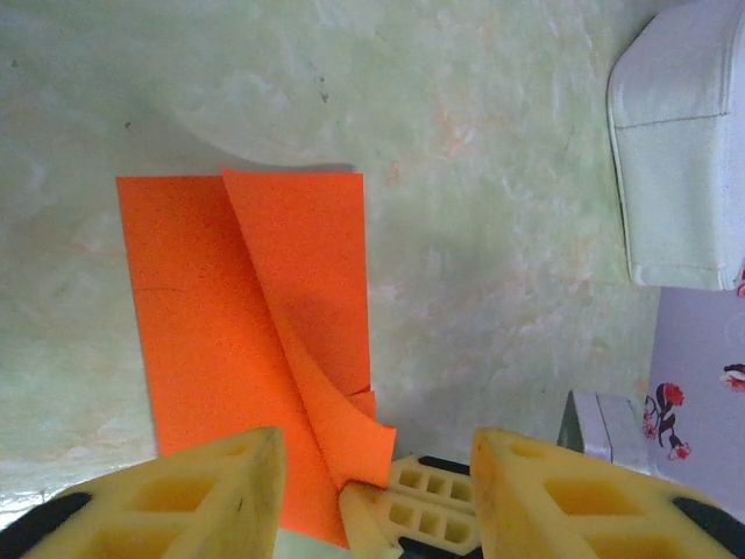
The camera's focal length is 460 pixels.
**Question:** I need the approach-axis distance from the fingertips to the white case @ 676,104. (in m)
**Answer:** 0.338

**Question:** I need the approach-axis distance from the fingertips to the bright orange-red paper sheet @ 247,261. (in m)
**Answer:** 0.081

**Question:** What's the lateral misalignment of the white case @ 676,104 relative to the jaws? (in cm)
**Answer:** right by 24.7

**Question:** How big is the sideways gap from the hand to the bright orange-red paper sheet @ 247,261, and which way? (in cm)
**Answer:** left by 4.9

